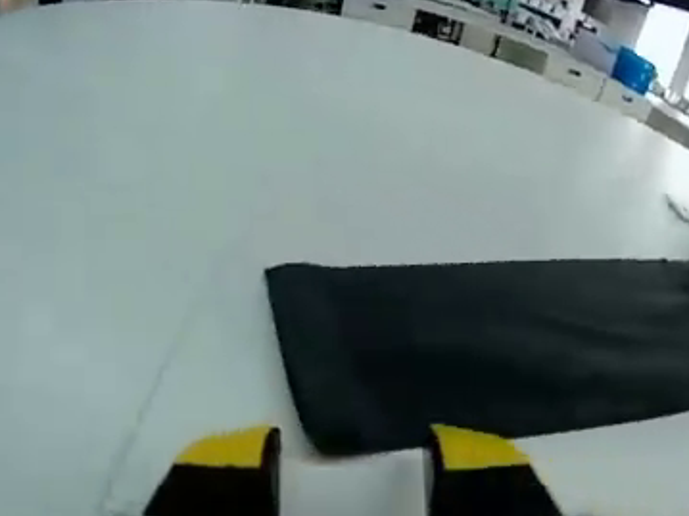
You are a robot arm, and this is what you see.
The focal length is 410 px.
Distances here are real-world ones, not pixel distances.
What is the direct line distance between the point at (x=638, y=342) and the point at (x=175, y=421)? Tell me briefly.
~23.4 cm

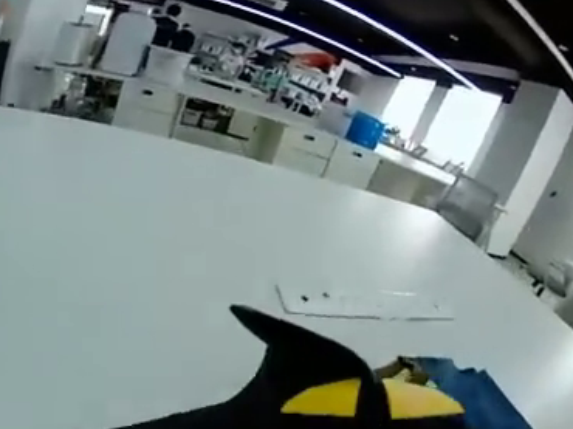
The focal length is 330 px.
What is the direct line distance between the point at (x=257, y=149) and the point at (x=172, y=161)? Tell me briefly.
~223.5 cm

